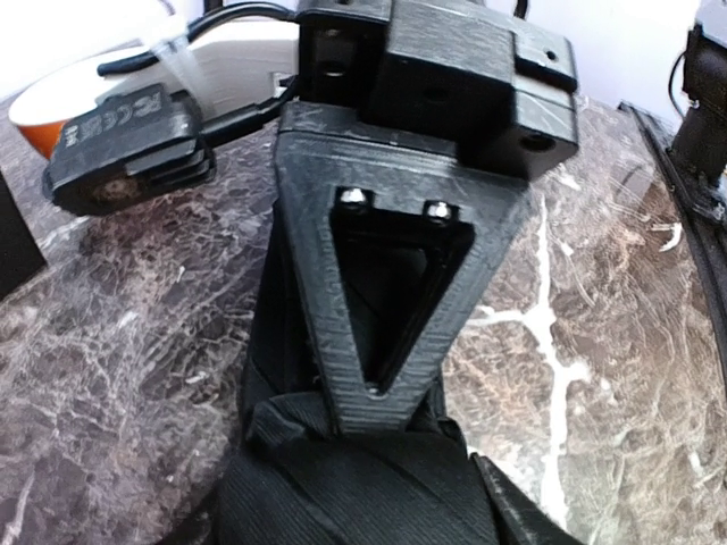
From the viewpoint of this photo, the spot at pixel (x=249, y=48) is 9.8 centimeters away.
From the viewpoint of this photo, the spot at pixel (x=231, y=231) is 16.9 centimeters away.
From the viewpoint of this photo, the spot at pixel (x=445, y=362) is 13.1 centimeters away.
